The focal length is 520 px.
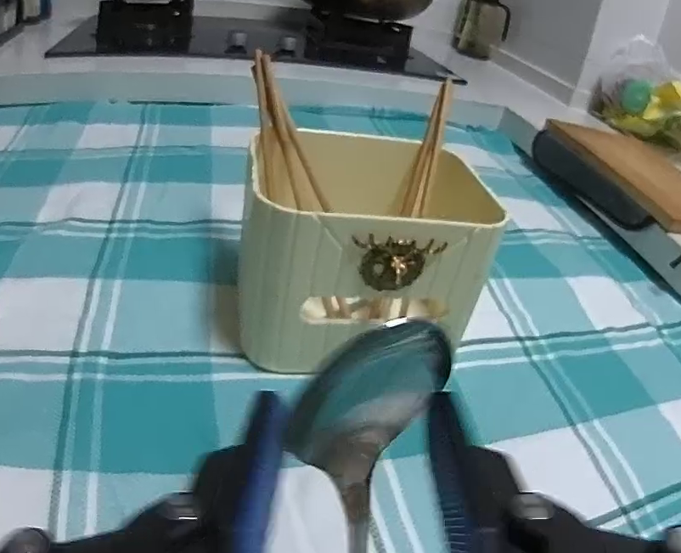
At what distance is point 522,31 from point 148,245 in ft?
3.500

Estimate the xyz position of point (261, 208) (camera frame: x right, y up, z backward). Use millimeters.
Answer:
(-43, 37, -282)

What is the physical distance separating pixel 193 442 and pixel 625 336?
391 mm

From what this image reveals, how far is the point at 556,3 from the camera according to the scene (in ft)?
3.222

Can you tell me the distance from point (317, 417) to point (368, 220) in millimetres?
185

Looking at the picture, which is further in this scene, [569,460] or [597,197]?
[597,197]

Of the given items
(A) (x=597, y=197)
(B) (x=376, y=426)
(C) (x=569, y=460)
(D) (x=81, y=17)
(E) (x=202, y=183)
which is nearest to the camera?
(B) (x=376, y=426)

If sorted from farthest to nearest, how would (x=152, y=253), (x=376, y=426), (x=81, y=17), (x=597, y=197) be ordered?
(x=81, y=17), (x=597, y=197), (x=152, y=253), (x=376, y=426)

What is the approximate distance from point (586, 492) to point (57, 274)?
0.423 metres

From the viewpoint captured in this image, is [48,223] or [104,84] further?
[104,84]

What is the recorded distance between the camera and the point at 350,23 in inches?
37.50

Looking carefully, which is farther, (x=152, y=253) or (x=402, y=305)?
(x=152, y=253)

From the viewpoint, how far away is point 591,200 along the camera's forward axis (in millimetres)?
639

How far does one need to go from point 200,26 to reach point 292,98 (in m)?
0.388

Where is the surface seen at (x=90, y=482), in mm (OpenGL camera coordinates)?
(-137, -113, -248)

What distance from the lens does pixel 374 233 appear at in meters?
0.288

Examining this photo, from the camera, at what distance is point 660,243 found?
0.530 m

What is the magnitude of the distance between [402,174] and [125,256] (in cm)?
23.8

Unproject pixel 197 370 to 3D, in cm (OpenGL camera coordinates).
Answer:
(-9.4, -6.2, -33.2)

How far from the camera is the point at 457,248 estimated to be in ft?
1.007

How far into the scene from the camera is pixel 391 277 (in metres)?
0.306

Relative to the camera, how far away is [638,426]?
0.349 meters

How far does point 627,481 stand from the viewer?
30.5cm
